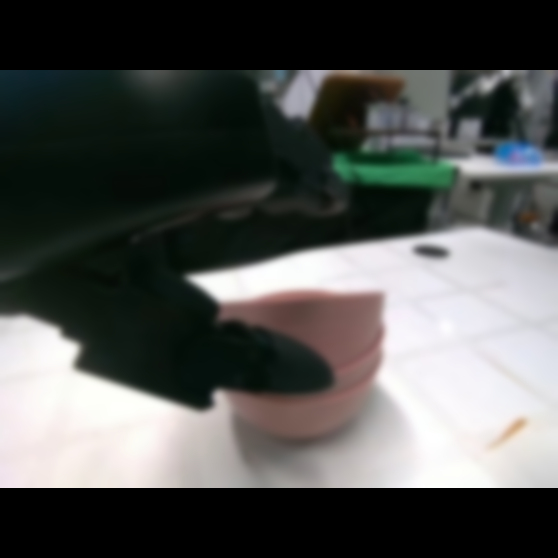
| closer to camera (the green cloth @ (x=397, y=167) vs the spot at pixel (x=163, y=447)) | the spot at pixel (x=163, y=447) |
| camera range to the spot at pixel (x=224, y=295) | 44.5 centimetres |
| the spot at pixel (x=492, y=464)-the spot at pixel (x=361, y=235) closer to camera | the spot at pixel (x=492, y=464) |
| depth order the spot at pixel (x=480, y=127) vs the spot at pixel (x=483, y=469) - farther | the spot at pixel (x=480, y=127) |
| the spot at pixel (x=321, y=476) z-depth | 21.2 centimetres |
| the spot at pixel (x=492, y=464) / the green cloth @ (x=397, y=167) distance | 86.3 centimetres |
